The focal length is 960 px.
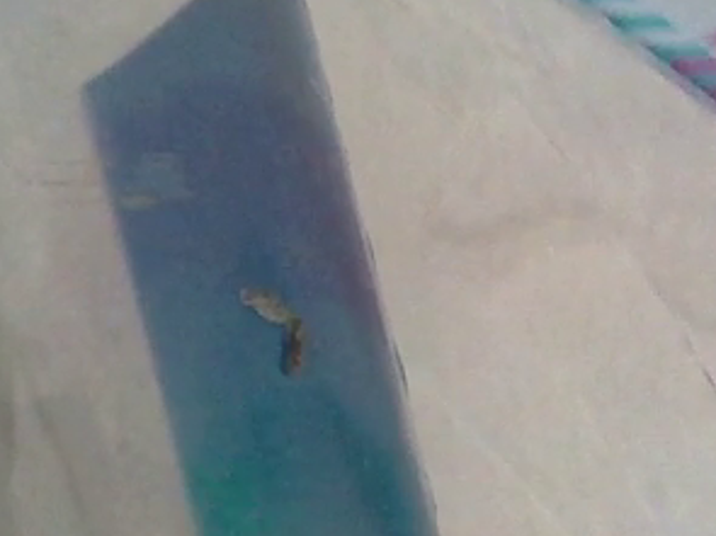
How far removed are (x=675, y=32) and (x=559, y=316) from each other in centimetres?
8.9

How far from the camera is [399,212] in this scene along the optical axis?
16.0 cm

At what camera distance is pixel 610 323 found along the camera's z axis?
18.1cm

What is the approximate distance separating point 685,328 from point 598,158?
0.036 meters

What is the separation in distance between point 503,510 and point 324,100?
0.235 feet

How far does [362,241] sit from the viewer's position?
15.2 centimetres

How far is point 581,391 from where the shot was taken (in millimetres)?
172

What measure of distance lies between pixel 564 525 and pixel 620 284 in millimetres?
47

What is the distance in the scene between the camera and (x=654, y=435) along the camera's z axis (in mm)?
180

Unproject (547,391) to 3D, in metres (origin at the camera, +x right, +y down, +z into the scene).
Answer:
(0.032, 0.021, 0.168)

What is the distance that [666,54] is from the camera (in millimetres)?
236

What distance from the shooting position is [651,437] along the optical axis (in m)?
0.179

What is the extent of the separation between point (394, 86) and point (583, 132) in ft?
0.143

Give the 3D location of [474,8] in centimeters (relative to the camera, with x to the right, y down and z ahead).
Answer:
(2.0, -4.6, 18.5)

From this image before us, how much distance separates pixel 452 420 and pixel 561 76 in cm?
7.5

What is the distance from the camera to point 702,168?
0.207 metres

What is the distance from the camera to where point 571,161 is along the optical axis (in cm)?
18.7

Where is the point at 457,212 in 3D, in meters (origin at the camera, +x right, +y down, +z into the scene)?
(0.016, -0.009, 0.168)
